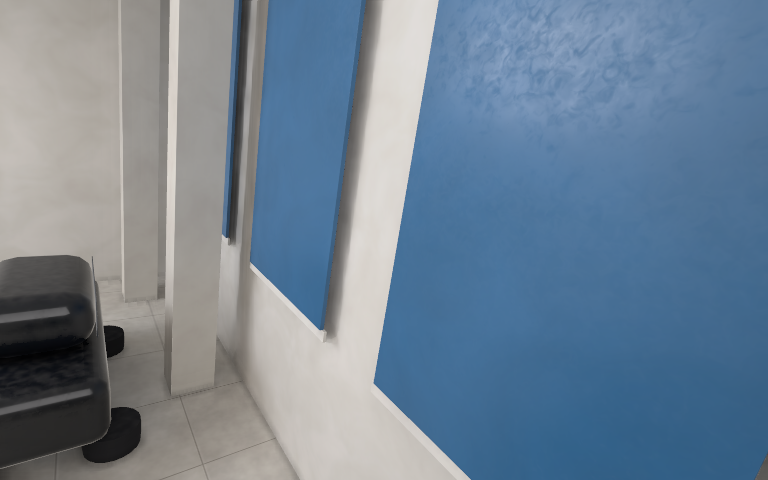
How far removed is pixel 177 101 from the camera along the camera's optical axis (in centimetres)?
202.1

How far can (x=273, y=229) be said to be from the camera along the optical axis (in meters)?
2.030

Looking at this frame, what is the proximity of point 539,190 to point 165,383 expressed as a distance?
271.5 cm

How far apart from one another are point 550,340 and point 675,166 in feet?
1.347

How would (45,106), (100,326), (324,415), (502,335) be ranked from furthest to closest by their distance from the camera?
(45,106), (100,326), (324,415), (502,335)

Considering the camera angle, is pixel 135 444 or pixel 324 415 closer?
pixel 324 415

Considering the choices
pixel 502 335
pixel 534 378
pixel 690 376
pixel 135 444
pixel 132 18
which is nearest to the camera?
pixel 690 376

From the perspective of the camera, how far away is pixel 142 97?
10.328 feet

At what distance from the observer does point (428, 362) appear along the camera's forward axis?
1.139 m

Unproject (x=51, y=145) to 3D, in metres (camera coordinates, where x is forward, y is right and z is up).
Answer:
(3.336, -2.873, 0.817)

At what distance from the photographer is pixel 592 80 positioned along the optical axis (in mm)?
752

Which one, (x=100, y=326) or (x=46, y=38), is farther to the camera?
(x=46, y=38)

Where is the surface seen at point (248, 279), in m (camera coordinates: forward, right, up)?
(2.572, -0.903, -0.263)

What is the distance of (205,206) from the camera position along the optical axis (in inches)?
88.81

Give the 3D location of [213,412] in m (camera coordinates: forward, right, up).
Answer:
(2.394, -1.057, -1.070)

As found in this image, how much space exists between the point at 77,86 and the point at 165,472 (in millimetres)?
3238

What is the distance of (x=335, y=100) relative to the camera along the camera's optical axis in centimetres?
150.2

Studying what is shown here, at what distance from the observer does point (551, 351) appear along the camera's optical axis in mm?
836

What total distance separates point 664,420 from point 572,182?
1.510 ft

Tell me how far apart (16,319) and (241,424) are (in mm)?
1249

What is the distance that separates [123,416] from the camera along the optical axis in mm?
2090

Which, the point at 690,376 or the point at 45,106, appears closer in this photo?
the point at 690,376

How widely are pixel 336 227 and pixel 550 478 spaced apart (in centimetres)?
107.2
